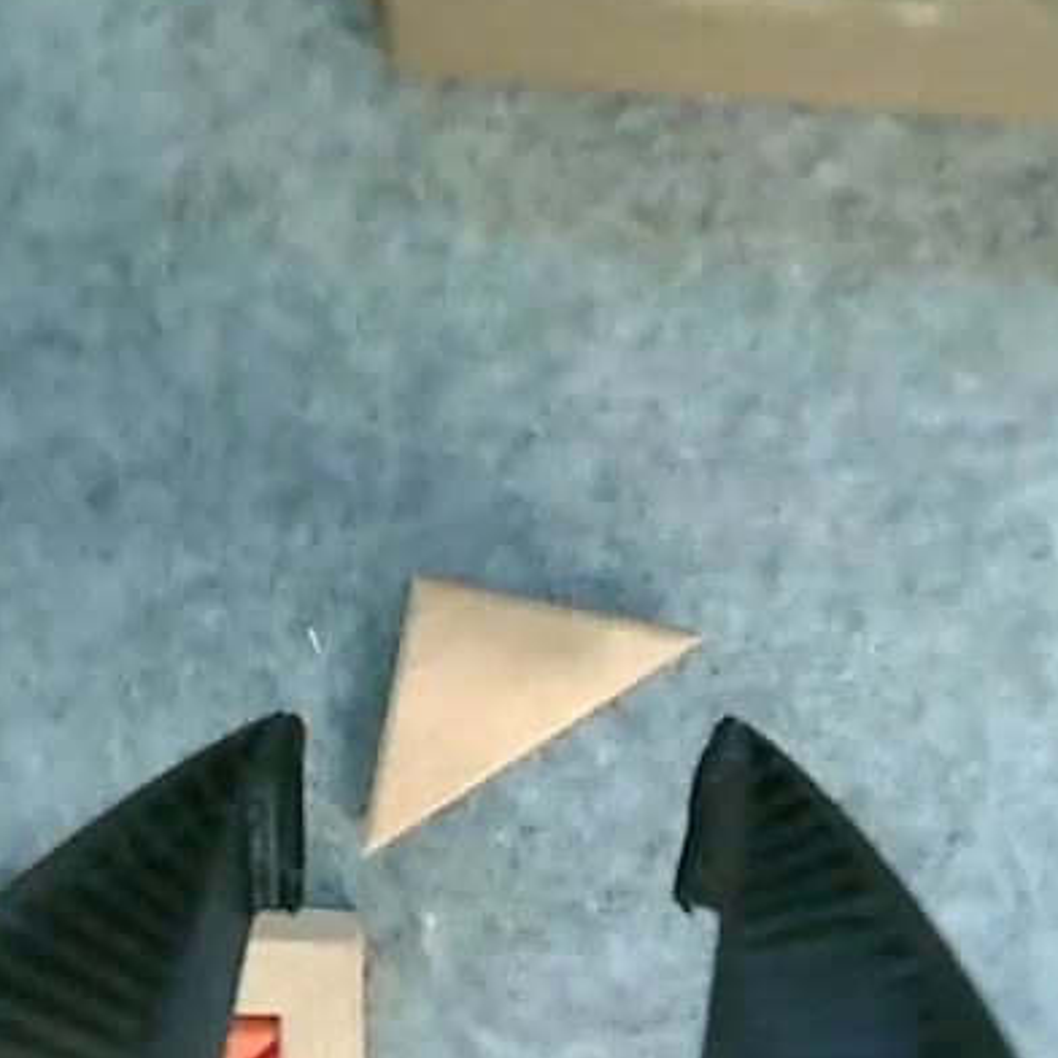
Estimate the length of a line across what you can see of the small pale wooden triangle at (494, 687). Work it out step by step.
Physical span ≈ 2.4 cm
Endpoints: (425, 578), (534, 749)
Span in pixels = √((534 - 425)² + (749 - 578)²) = 203 px
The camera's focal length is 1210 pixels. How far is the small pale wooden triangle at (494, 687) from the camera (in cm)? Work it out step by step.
Depth = focal length × physical span / span in pixels = 1210 × 2.4 / 203 = 14.3 cm
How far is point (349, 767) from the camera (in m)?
0.15
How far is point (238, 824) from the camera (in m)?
0.11
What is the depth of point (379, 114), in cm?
14.7
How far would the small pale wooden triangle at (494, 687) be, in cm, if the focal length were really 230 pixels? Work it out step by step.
Depth = focal length × physical span / span in pixels = 230 × 2.4 / 203 = 2.7 cm
